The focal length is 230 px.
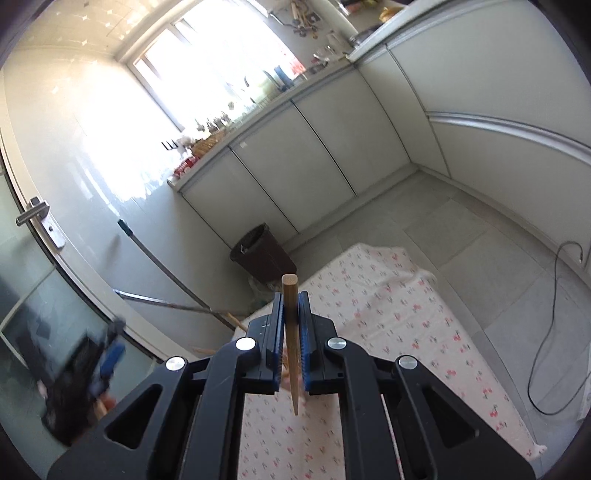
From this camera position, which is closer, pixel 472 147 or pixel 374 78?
pixel 472 147

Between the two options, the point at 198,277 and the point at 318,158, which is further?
the point at 318,158

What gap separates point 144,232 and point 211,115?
118.5cm

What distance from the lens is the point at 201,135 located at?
1543 mm

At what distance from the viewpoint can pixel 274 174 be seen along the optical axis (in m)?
1.177

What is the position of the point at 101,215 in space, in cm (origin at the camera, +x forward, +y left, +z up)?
(63.9, 72.8, 11.0)

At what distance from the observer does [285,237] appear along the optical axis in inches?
54.15

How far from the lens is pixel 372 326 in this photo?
41.4 centimetres

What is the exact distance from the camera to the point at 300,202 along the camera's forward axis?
4.160 ft

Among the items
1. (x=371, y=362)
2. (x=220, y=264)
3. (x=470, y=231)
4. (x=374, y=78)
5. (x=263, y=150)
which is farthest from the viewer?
(x=220, y=264)

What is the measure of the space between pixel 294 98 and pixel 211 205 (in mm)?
748

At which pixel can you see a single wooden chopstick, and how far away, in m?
(291, 343), 0.117 m

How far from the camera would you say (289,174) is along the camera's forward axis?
3.880ft

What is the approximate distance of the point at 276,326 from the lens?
9.3 cm

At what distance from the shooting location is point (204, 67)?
4.312 feet

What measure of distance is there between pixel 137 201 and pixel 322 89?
1.051m

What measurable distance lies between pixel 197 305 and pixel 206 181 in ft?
2.240

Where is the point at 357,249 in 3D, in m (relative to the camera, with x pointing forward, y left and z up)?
(0.617, -0.184, -0.014)
